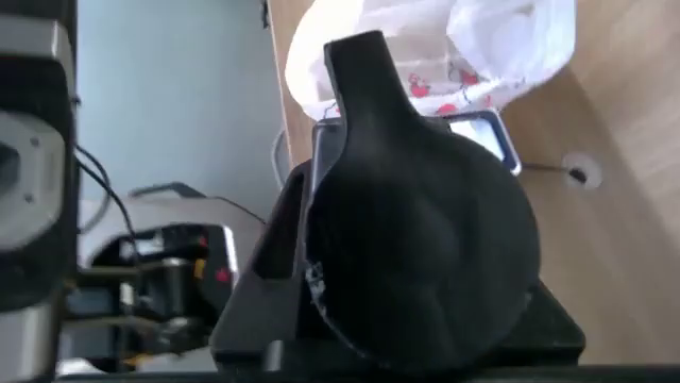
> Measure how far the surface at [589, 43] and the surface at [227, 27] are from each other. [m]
1.47
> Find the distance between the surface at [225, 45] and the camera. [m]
1.48
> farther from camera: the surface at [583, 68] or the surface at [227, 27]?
surface at [227, 27]
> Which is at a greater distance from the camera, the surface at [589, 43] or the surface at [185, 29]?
surface at [185, 29]
